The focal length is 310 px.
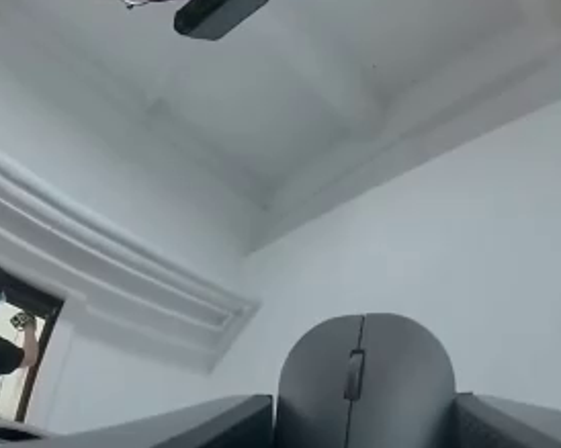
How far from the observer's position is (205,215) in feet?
7.72

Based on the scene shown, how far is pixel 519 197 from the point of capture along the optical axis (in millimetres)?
930

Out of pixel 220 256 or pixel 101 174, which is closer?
pixel 101 174

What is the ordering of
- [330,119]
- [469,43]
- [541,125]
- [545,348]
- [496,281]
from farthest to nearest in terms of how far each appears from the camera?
1. [330,119]
2. [469,43]
3. [541,125]
4. [496,281]
5. [545,348]

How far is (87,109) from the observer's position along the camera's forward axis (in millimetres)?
2014

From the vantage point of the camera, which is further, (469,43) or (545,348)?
(469,43)

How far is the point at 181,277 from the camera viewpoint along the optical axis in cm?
172.2

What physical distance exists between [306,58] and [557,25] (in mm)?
1574

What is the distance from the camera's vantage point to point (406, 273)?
1.18 meters

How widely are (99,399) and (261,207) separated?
1821 millimetres

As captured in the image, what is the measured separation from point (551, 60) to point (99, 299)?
2.90 metres

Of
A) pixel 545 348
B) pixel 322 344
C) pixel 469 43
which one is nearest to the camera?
pixel 322 344

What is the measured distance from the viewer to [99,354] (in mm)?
1641

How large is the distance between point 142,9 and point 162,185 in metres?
1.16

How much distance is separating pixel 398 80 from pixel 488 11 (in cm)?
75.0

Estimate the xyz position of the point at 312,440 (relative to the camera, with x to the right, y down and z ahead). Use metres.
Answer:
(0.007, 0.064, 0.079)

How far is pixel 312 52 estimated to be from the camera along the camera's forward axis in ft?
5.91

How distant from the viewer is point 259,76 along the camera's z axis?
2038 millimetres

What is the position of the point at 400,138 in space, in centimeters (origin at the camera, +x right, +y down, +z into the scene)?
(73.5, -55.9, 182.6)

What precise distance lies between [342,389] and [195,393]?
7.120ft

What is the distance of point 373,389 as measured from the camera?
3.09 inches

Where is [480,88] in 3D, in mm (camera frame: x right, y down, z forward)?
(1114, -825, 1489)

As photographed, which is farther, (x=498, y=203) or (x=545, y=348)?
(x=498, y=203)
